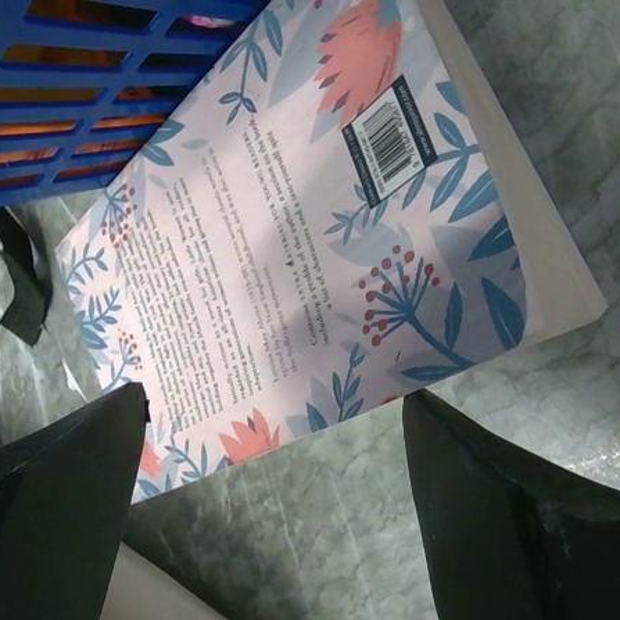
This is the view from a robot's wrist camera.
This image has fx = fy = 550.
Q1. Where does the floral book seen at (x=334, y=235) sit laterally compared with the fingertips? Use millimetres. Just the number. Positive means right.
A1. 18

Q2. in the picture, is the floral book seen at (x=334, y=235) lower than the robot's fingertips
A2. no

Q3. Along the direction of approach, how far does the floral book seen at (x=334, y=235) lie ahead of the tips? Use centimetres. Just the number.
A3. 4.6

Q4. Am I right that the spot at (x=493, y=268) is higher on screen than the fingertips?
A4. yes

